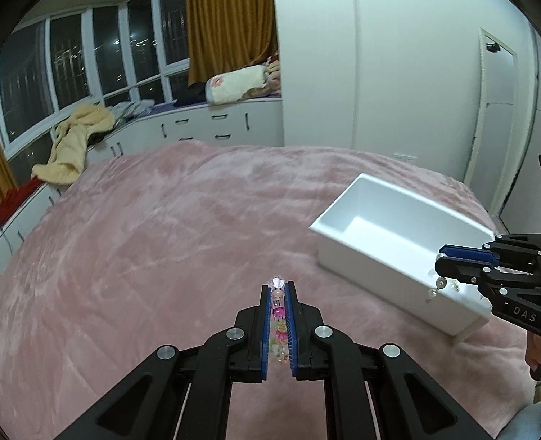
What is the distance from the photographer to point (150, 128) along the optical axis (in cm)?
167.9

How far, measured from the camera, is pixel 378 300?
0.29 metres

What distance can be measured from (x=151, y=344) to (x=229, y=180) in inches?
17.12

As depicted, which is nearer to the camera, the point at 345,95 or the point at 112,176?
the point at 112,176

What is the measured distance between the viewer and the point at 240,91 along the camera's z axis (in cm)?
133.5

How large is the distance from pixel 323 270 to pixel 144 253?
338mm

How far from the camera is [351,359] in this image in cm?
5.9

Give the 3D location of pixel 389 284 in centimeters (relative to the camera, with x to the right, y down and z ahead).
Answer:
(16.5, 8.6, 26.5)

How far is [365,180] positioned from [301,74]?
33.81 inches

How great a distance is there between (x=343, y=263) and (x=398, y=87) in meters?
1.17

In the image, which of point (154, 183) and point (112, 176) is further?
point (112, 176)

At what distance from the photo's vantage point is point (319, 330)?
0.248 ft

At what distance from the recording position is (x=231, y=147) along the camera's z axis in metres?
0.75

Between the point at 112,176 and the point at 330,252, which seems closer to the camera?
the point at 330,252

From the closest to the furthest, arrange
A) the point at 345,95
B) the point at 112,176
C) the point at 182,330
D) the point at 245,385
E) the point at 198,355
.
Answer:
1. the point at 198,355
2. the point at 245,385
3. the point at 182,330
4. the point at 112,176
5. the point at 345,95

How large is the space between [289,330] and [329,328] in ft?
0.05

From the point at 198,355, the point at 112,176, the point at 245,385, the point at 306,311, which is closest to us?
the point at 198,355

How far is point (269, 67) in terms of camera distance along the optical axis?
1294 millimetres

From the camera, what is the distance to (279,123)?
144.7 centimetres

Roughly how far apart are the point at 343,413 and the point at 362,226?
1.385 ft

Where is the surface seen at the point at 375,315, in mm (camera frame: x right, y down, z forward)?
(153, 137, 274)

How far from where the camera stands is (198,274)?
1.169 ft

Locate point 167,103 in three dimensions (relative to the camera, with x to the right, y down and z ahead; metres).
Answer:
(-1.121, -1.298, 1.998)
